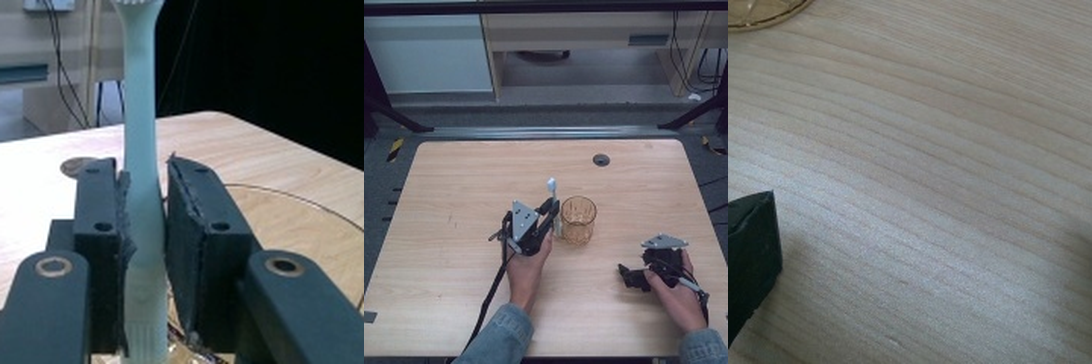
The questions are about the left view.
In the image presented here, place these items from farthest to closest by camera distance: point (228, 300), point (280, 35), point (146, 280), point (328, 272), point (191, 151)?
point (280, 35), point (191, 151), point (328, 272), point (146, 280), point (228, 300)

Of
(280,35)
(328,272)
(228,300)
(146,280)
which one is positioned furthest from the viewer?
(280,35)

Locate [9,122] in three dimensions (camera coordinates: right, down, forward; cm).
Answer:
(-84.1, -28.8, 208.2)

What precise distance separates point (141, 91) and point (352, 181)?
0.40 metres

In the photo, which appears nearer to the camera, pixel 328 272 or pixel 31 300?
pixel 31 300

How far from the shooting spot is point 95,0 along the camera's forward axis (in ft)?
4.99

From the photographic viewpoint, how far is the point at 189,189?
0.09 metres

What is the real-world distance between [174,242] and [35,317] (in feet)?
0.14

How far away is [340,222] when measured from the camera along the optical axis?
0.551 feet

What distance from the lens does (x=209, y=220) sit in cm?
8.2

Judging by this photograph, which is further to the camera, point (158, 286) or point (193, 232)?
point (158, 286)

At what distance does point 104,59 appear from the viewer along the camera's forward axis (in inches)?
65.27

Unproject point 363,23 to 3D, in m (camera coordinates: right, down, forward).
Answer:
(0.462, -0.413, 1.262)

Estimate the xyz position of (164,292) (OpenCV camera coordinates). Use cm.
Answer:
(-0.4, 2.5, 10.5)

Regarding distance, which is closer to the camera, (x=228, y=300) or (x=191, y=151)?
(x=228, y=300)

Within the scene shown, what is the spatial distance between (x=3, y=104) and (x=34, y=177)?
213.2cm

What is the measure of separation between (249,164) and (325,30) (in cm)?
103.3

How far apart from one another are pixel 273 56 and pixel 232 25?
0.21 metres

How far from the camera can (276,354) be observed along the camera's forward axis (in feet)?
0.21

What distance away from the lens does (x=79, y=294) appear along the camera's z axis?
0.06 m

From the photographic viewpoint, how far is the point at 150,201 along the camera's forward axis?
0.10 meters

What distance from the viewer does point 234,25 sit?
5.266 ft

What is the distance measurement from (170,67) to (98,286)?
155.2cm
